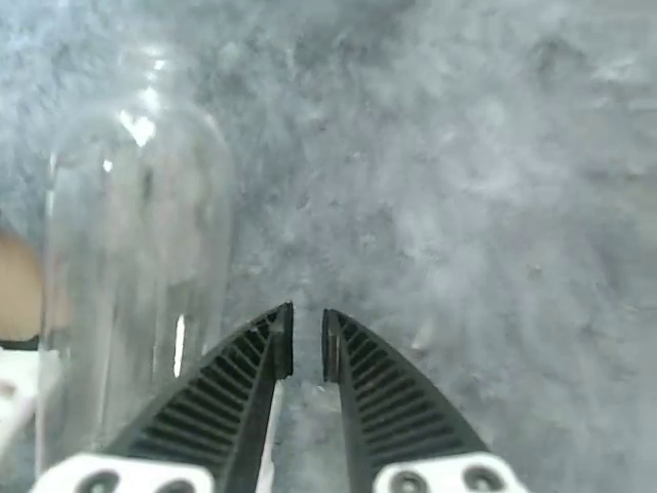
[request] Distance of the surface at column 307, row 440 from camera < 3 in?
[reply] No
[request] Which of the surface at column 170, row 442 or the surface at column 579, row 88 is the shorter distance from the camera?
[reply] The surface at column 170, row 442 is closest.
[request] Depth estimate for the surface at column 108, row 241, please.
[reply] Its depth is about 5.8 in.
